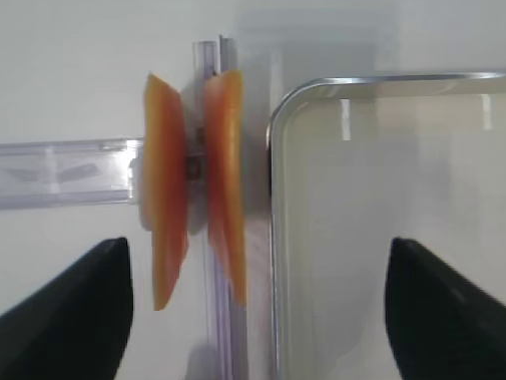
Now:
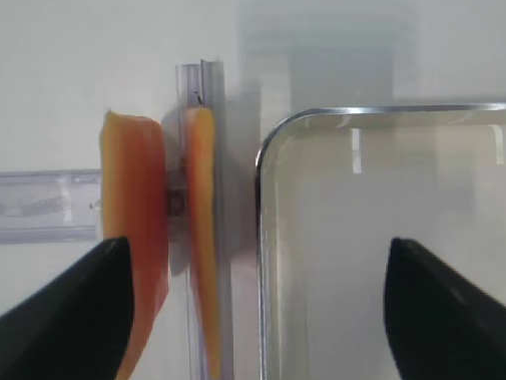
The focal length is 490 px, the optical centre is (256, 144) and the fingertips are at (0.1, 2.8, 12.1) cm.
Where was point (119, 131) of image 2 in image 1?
[159, 94]
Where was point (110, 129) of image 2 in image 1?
[153, 90]
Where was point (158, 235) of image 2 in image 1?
[182, 196]
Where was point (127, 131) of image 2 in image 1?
[164, 95]
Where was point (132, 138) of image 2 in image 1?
[167, 103]
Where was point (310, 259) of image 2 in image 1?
[314, 220]
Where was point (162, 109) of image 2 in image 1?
[181, 83]
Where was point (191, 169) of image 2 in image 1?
[215, 133]
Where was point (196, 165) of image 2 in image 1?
[224, 127]
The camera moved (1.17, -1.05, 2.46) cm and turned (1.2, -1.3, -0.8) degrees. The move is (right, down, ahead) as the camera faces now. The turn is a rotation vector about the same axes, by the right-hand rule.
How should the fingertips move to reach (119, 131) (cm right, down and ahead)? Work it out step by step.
In image 1: (159, 94)
Lens distortion: small
With the camera's turn undone = (159, 94) rotated by (-1.2, 1.3, 0.8) degrees = (171, 103)
Disparity in x = 171 - 119 = 52 px
Pixels from centre = 171 - 256 = -85 px
Depth = (focal length × move right - pixels from centre × move ahead) / disparity = (490 × 1.17 - (-85) × 2.46) / 52 = (573.3 - (-209.1)) / 52 = 782.4 / 52 = 15.0 cm
Right of the camera = (x - centre x) × depth / focal length = (119 - 256) × 15.0 / 490 = -4.2 cm
Down from the camera = (y - centre y) × depth / focal length = (131 - 144) × 15.0 / 490 = -0.4 cm
Offset = (right, down, depth) - fingertips = (-4.2, -0.4, 15.0) - (0.1, 2.8, 12.1) = (-4.3, -3.2, 2.9) cm
Is that point where the fingertips would close? no
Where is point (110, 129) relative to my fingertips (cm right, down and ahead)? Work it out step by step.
In image 1: (153, 90)
Lens distortion: small
With the camera's turn undone = (153, 90) rotated by (-1.2, 1.3, 0.8) degrees = (165, 99)
Disparity in x = 165 - 110 = 55 px
Pixels from centre = 165 - 256 = -91 px
Depth = (focal length × move right - pixels from centre × move ahead) / disparity = (490 × 1.17 - (-91) × 2.46) / 55 = (573.3 - (-223.86)) / 55 = 797.16 / 55 = 14.5 cm
Right of the camera = (x - centre x) × depth / focal length = (110 - 256) × 14.5 / 490 = -4.3 cm
Down from the camera = (y - centre y) × depth / focal length = (129 - 144) × 14.5 / 490 = -0.4 cm
Offset = (right, down, depth) - fingertips = (-4.3, -0.4, 14.5) - (0.1, 2.8, 12.1) = (-4.4, -3.2, 2.4) cm
Is that point where the fingertips would close? no
